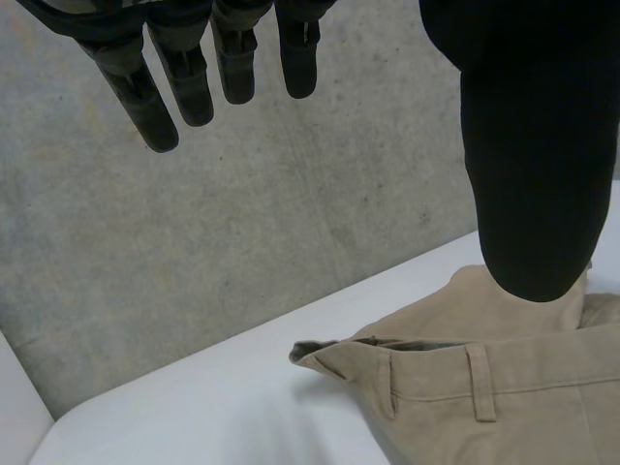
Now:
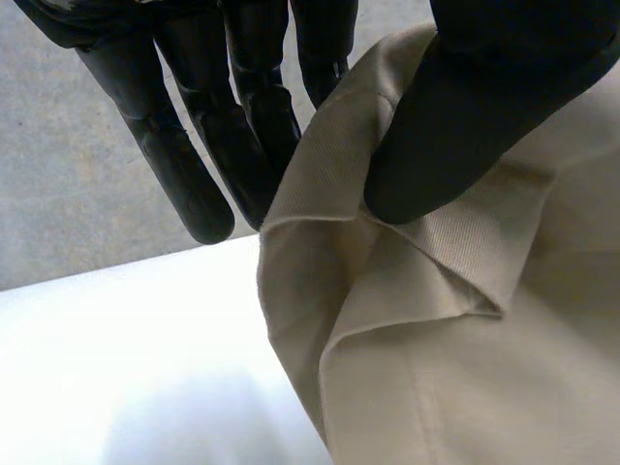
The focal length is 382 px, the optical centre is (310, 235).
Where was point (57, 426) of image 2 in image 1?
out of view
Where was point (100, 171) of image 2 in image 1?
[172, 280]
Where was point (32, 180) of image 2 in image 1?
[125, 297]
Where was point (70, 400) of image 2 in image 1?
out of view
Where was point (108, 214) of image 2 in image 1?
[184, 312]
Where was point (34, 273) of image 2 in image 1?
[135, 370]
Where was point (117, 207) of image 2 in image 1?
[189, 306]
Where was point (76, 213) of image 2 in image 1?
[159, 316]
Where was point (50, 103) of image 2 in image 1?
[131, 237]
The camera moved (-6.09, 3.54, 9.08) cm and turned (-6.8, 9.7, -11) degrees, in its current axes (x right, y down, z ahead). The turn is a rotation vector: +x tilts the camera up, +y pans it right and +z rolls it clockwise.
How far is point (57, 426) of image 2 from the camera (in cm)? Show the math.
In image 1: out of view, so can't triangulate
Estimated depth ≈ 30.0 cm
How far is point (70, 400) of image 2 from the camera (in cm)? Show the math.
In image 1: out of view, so can't triangulate
Estimated depth ≈ 32.6 cm
